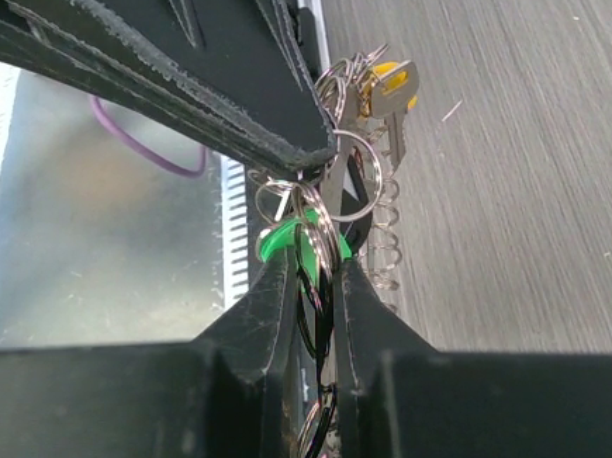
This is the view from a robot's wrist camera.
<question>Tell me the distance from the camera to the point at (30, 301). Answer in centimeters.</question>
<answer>Looks like 60.2 cm.</answer>
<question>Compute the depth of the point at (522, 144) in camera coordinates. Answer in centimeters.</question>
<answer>About 41.6 cm from the camera.</answer>
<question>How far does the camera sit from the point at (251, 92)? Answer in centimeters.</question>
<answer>12.1 cm or so.</answer>
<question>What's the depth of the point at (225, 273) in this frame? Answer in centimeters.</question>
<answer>It's roughly 49.9 cm from the lens.</answer>
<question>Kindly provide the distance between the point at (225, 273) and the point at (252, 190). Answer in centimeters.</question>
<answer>Estimated: 8.1 cm.</answer>
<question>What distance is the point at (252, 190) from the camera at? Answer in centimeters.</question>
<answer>Around 51.8 cm.</answer>
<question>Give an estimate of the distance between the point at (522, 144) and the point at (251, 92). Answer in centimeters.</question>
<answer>Best guess: 34.7 cm.</answer>
